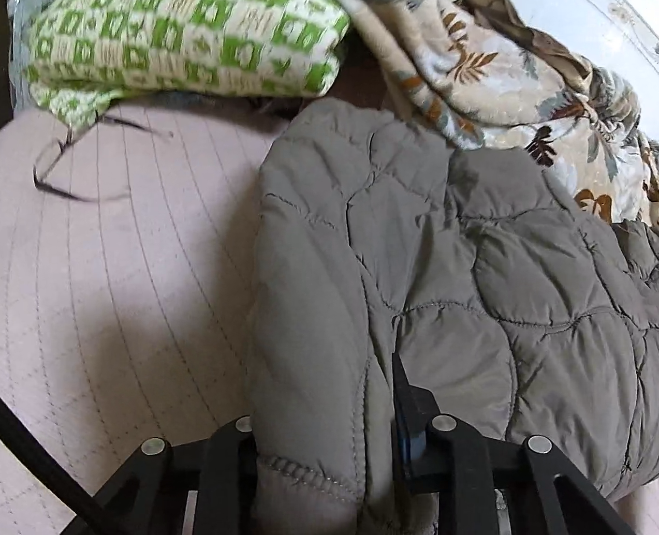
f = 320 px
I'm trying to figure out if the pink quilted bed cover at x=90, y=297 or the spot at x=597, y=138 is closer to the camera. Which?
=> The pink quilted bed cover at x=90, y=297, it seems.
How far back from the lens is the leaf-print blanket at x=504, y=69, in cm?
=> It's 34.8 centimeters away.
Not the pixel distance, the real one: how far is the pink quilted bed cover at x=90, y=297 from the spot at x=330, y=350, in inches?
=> About 7.9 inches.
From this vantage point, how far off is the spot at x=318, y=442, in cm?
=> 7.0 centimeters or so.
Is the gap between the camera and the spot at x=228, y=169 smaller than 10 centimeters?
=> No
